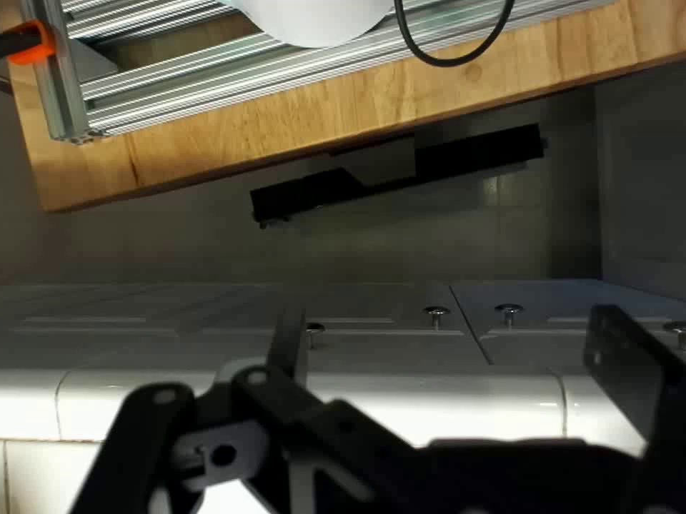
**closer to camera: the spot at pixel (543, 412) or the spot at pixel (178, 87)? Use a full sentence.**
Comparing the spot at pixel (543, 412) and the spot at pixel (178, 87), the smaller distance from the camera belongs to the spot at pixel (543, 412).

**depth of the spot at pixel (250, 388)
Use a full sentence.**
Seen from the camera, the spot at pixel (250, 388) lies at a depth of 111 mm.

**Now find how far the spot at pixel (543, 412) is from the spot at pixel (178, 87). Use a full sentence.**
A string stretched from the spot at pixel (178, 87) to the spot at pixel (543, 412) would measure 426 mm.

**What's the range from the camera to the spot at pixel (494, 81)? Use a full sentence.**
The range from the camera to the spot at pixel (494, 81) is 465 mm.

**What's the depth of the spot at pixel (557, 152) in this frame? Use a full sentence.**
From the lens, the spot at pixel (557, 152) is about 1017 mm away.

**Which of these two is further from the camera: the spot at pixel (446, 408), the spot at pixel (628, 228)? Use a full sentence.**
Looking at the spot at pixel (446, 408) and the spot at pixel (628, 228), the one further back is the spot at pixel (628, 228).

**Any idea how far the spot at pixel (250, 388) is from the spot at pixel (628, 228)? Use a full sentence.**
The spot at pixel (250, 388) and the spot at pixel (628, 228) sit about 750 mm from each other.

